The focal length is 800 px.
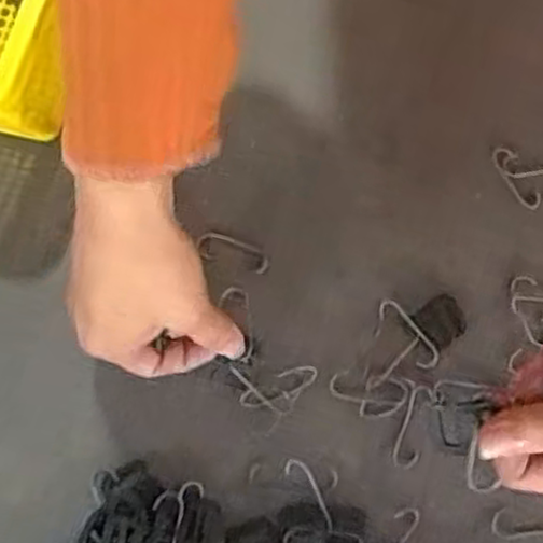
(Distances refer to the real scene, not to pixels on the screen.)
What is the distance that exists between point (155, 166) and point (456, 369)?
0.195 m

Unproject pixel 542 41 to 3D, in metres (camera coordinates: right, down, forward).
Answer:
(0.160, -0.136, 0.455)

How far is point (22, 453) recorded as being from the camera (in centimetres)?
45.8

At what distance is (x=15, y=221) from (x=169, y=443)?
161 millimetres

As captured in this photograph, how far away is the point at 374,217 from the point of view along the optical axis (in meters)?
0.452

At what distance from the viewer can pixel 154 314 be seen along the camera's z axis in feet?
1.212

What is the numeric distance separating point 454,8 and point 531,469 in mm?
280

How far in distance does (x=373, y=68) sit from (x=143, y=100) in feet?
0.613

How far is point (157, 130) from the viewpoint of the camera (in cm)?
33.2

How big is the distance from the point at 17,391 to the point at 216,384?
4.54 inches

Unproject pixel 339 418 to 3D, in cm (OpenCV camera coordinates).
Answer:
(3.8, 7.9, 42.8)

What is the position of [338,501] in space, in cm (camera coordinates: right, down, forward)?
(3.6, 12.1, 41.7)

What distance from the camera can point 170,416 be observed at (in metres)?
0.442

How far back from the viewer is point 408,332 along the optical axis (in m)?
0.431

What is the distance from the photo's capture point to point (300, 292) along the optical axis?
0.451 m

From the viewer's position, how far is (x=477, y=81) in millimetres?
455

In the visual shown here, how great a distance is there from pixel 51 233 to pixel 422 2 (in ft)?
0.845

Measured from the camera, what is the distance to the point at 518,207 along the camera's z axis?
438mm
